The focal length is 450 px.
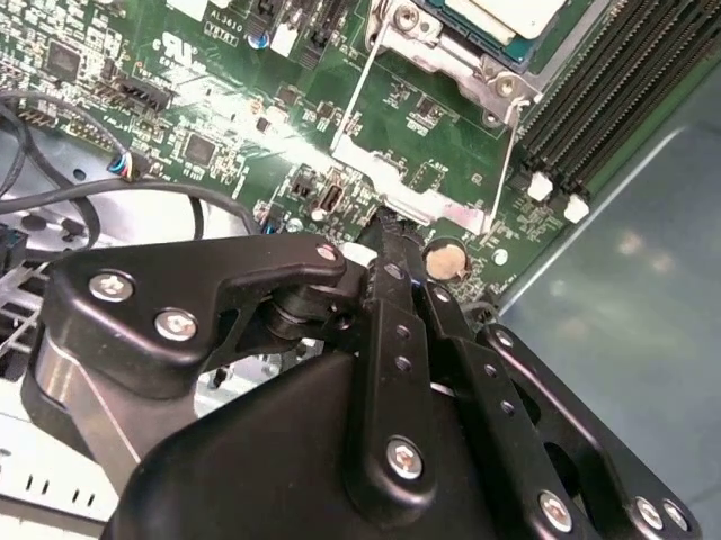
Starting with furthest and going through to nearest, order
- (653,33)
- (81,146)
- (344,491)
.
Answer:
(81,146) → (653,33) → (344,491)

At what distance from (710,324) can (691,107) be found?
94mm

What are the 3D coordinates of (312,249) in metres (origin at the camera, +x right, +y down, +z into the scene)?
(-0.011, -0.005, 0.112)

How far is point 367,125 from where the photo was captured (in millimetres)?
185

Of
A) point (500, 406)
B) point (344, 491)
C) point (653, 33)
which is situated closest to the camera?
point (344, 491)

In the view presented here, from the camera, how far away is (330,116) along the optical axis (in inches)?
7.21

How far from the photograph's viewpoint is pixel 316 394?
7.4cm

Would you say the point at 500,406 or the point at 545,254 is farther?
the point at 545,254

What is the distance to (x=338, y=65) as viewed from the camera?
17.3cm

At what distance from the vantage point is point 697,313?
14.0 cm

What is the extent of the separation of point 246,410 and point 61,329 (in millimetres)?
30

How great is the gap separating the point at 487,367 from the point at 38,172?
203mm

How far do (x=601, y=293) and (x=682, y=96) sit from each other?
0.085 meters

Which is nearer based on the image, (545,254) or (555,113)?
(555,113)

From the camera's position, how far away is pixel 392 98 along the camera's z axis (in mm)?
179

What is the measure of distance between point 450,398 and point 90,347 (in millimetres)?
65

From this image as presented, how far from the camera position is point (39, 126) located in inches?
7.73

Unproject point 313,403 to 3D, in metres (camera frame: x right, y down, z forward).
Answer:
(-0.007, 0.022, 0.072)

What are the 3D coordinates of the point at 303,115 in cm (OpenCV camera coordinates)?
(-2.2, -6.3, 18.3)

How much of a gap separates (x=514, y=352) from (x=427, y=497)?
0.065m

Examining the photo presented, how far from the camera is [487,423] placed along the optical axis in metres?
0.079

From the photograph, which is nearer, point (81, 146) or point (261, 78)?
point (261, 78)

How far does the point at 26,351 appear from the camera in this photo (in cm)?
17.6
